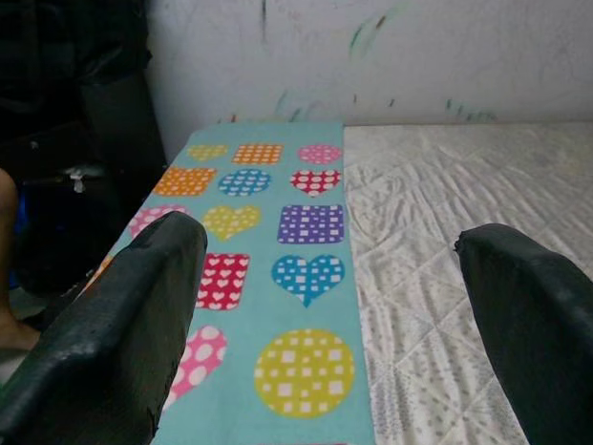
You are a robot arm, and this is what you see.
How far apart are pixel (504, 185) and pixel (455, 147) in real space, point to point?
A. 392 millimetres
B. 644 millimetres
C. 239 millimetres
Answer:
C.
Range to pixel (437, 304)?
A. 1016 millimetres
B. 603 millimetres
Answer:
B.
I'd like the distance from the camera to pixel (455, 147).
A. 2120 millimetres
B. 1098 millimetres
Answer:
B.
Which sits closer to the camera, pixel (461, 368) or pixel (192, 205), in this frame?
A. pixel (192, 205)
B. pixel (461, 368)
Answer:
B.
How far off is pixel (509, 296) from pixel (461, 368)?
A. 494 millimetres
B. 937 millimetres
Answer:
A.
Tell me the distance between the camera and pixel (504, 185).
A. 1938 millimetres
B. 4178 millimetres
C. 899 millimetres
Answer:
C.
Find the depth of pixel (509, 296).
A. 79 millimetres
B. 37 millimetres
Answer:
A.
